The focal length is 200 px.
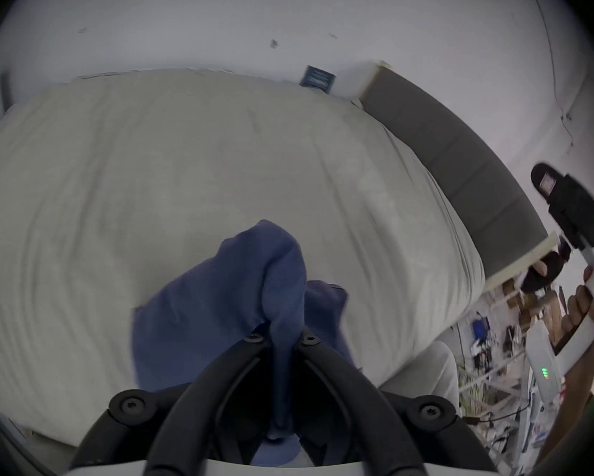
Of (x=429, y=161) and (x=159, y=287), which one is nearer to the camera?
(x=159, y=287)

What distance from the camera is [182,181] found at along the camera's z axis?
0.926 ft

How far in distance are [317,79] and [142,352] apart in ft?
4.230

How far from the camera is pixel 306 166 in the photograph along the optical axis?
424mm

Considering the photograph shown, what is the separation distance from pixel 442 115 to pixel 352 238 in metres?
0.732

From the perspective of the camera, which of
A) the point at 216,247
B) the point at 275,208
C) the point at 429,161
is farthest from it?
the point at 429,161

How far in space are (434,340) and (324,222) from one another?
1.108ft

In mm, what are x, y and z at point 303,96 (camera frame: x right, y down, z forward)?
(33, -596, 723)

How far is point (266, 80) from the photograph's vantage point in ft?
2.395

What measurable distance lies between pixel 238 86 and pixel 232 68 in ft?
1.123

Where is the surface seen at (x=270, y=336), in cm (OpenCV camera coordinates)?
(-1.3, 4.9, 9.3)

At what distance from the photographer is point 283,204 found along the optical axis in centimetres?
34.1

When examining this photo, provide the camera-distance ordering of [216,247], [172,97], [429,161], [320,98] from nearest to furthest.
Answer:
[216,247]
[172,97]
[429,161]
[320,98]

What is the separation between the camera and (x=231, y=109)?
1.473 feet

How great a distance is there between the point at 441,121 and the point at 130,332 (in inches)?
41.46

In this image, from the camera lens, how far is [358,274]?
32.9 cm

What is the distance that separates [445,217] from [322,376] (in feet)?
2.343

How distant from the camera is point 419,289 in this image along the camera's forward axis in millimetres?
369

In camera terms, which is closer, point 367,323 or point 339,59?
point 367,323

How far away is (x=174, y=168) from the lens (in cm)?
28.6

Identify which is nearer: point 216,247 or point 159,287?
point 159,287

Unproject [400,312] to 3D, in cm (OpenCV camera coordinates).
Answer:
(18.8, 13.3, 32.2)

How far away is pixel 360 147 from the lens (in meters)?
0.585
